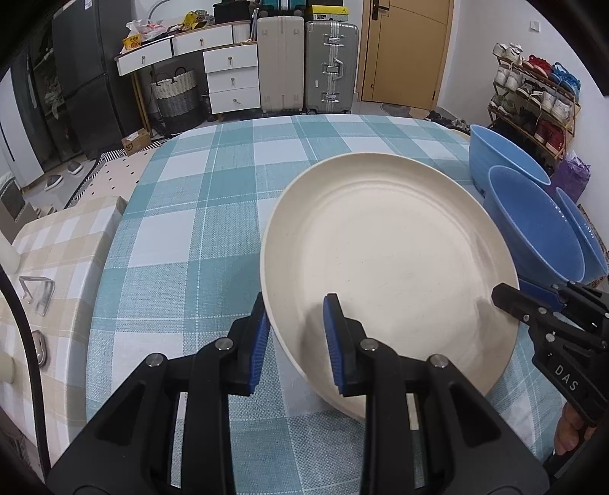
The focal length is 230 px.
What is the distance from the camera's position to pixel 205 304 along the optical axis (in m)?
0.214

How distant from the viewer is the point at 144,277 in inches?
9.01

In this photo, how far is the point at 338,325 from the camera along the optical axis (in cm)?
9.3

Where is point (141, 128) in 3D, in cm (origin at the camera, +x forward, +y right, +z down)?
(172.8, -154.3, -108.0)

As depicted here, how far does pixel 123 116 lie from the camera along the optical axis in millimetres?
1462

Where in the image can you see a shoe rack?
(533, 99)

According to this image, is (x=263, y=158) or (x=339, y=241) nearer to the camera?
(x=339, y=241)

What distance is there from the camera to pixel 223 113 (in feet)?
5.838

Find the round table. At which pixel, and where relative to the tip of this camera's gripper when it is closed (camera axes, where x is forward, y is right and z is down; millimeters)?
[213, 213], offset (165, -112, -68)

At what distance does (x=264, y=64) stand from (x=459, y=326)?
1949 mm

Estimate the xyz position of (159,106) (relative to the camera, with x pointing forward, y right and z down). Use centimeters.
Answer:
(154.7, -121.9, -115.6)

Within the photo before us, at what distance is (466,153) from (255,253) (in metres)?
0.571

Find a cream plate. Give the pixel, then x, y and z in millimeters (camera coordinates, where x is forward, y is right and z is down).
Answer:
(388, 263), at (182, 75, 20)

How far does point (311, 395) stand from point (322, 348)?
6.7 centimetres

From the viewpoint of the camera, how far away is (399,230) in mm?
196

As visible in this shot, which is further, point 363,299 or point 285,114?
point 285,114

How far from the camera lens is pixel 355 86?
2.172 meters

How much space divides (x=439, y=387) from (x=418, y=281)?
0.445 feet

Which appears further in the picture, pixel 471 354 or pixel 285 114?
pixel 285 114

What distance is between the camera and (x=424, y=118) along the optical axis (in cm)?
203.8
